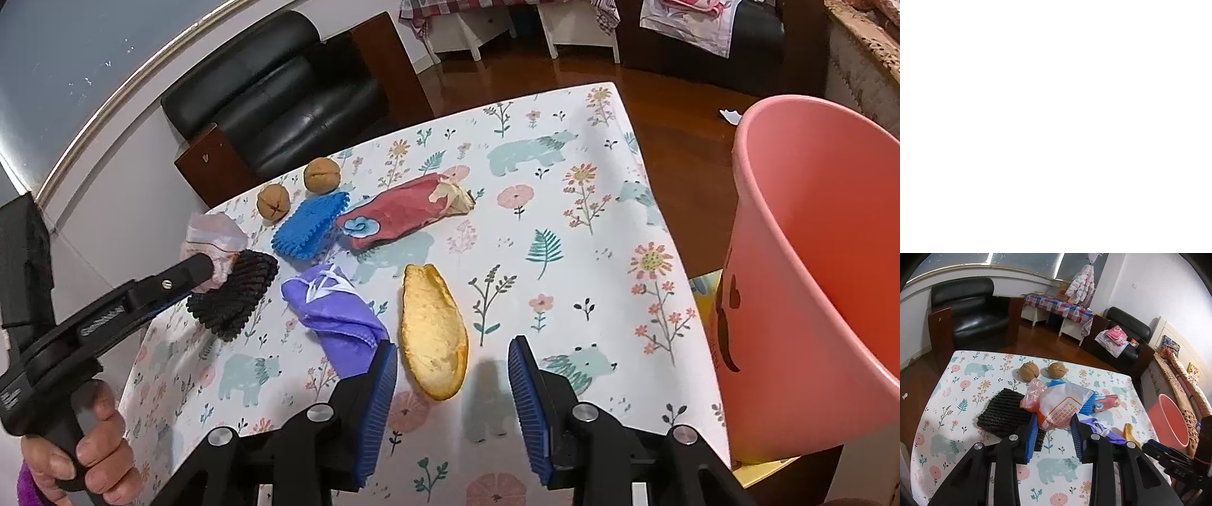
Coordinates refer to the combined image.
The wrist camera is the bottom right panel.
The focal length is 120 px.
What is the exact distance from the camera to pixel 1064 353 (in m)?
1.397

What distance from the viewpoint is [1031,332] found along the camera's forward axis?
1634 mm

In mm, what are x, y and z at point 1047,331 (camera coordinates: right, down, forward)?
(-120, -865, 1799)

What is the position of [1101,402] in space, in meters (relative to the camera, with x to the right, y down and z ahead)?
(0.086, 0.033, 0.211)

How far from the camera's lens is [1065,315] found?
1.457 m

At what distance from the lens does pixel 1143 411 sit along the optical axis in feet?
0.827

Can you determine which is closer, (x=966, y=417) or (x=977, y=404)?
(x=966, y=417)

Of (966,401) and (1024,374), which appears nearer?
(966,401)

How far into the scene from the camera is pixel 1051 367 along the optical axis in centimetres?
24.1

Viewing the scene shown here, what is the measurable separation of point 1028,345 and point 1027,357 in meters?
1.149

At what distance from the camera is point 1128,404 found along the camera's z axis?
10.49 inches

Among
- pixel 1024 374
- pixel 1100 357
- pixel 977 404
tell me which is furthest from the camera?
pixel 1100 357

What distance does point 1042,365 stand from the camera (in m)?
0.265

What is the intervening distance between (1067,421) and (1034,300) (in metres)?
2.010

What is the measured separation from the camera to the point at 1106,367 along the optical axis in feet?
4.661

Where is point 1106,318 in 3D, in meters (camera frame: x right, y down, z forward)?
(0.832, -1.093, 1.608)

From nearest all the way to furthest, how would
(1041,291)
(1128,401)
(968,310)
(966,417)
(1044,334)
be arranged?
1. (966,417)
2. (1128,401)
3. (968,310)
4. (1044,334)
5. (1041,291)

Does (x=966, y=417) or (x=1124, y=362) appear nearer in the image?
(x=966, y=417)

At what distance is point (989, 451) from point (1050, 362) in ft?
0.771

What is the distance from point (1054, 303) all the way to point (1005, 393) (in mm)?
1731

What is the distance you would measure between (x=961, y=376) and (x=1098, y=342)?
1.492 m

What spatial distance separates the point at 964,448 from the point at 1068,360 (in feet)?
4.228

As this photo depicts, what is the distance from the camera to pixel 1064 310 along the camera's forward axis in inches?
55.60
